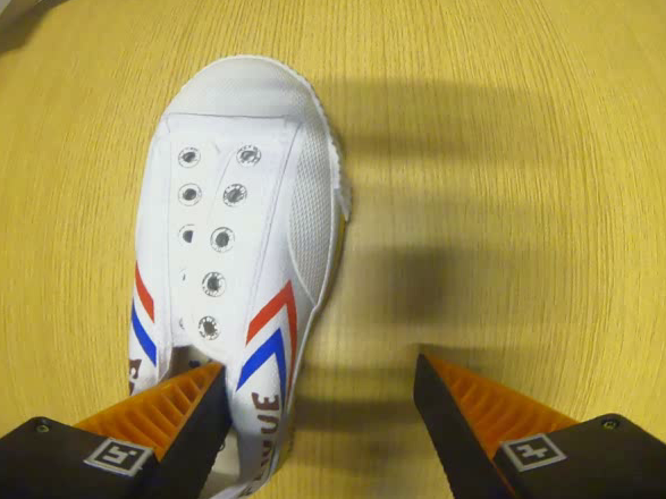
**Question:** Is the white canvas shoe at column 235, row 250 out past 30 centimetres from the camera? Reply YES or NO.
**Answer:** NO

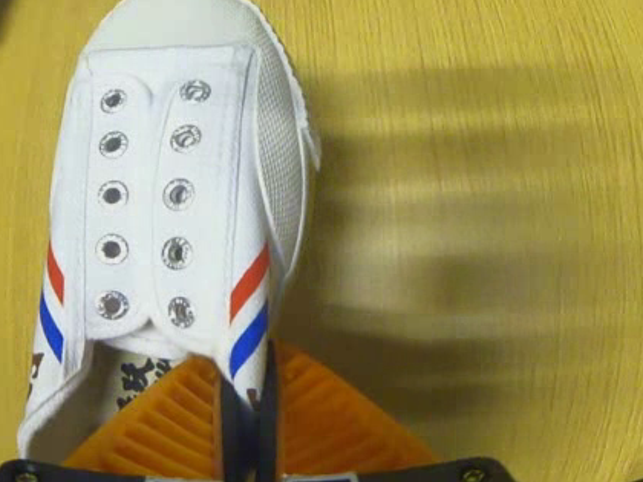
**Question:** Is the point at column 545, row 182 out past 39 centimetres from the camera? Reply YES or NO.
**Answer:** NO

